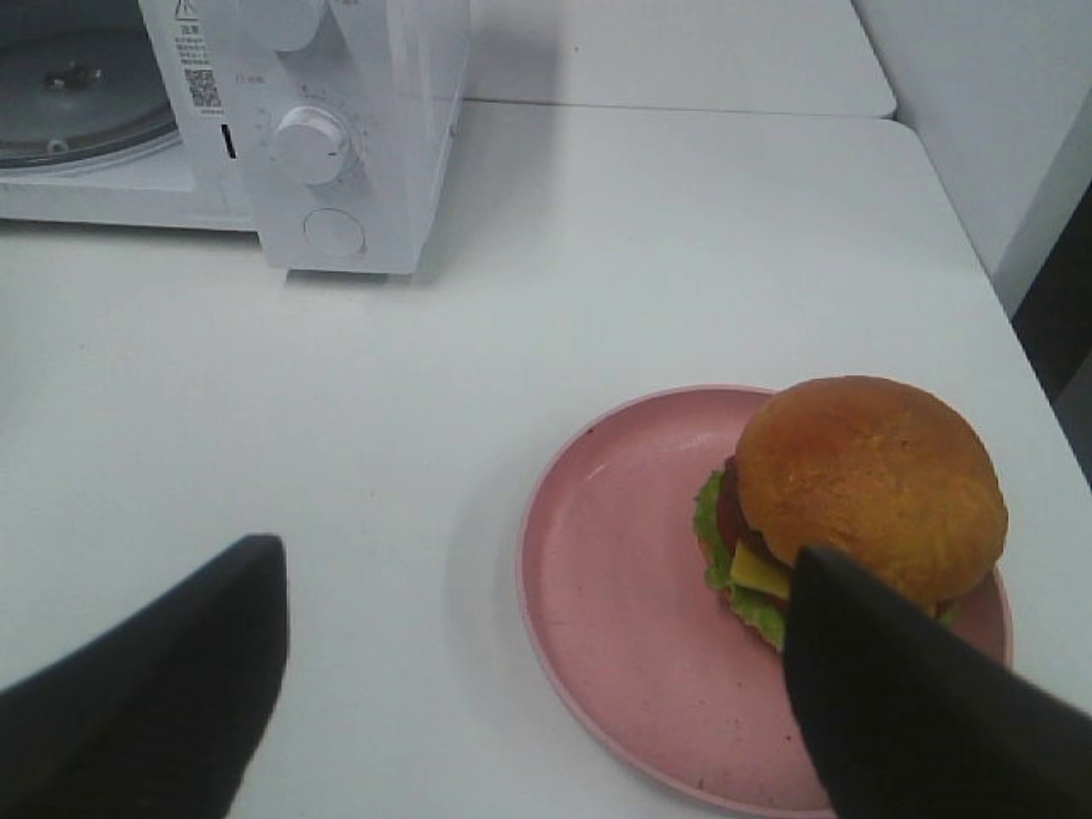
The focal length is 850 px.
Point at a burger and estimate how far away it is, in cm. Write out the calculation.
Location: (862, 487)
Opposite edges: (695, 532), (997, 479)
Size in pixels = sqrt((997 - 695)^2 + (532 - 479)^2) = 307 px
Physical size ≈ 11.9 cm
Distance from the camera = focal length * physical size / size in pixels = 850 * 11.9 / 307 = 32.9 cm
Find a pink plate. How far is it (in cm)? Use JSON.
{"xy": [615, 582], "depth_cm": 37.7}
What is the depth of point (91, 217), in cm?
52.2
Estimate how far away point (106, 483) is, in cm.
41.6
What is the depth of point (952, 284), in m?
0.524
